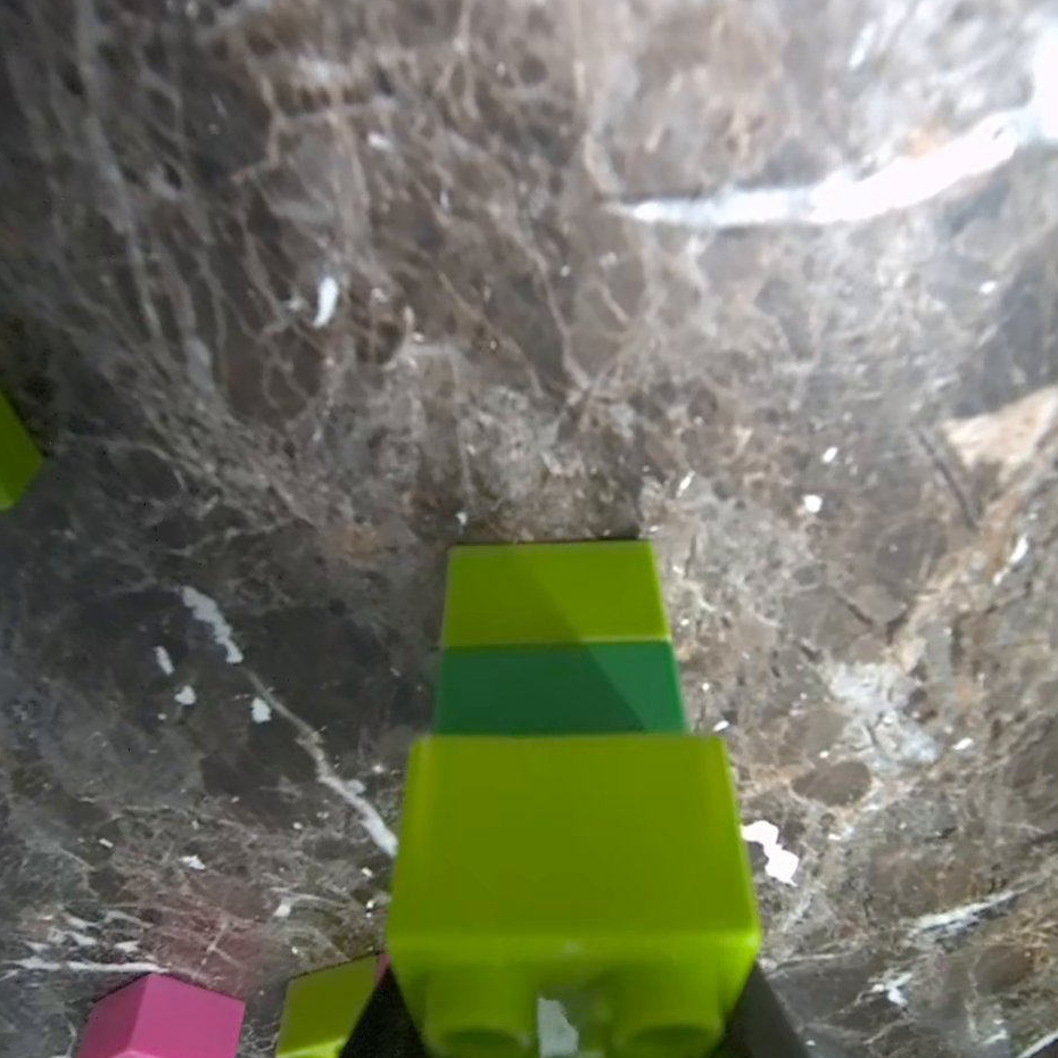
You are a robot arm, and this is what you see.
Someone directly in front of the camera, looking back at it, wants to face the pink brick located at 157,1049. Should they turn left or right? right
In an unaltered print of this photo, which half, left or right, should you tell a friend to check for the pink brick located at 157,1049? left
When rendering a z-buffer whose values increase with distance from the camera, which has the smaller value, the pink brick located at 157,1049 or the lime brick located at 529,594? the lime brick
If two balls were rolled at equal speed straight from the camera, one to the lime brick located at 529,594 and one to the pink brick located at 157,1049, which object would be hit later, the lime brick located at 529,594 or the pink brick located at 157,1049? the pink brick
A scanner reads this picture one horizontal line at a time, beginning with the bottom line. Which of the pink brick located at 157,1049 or the lime brick located at 529,594 does it reach first? the pink brick
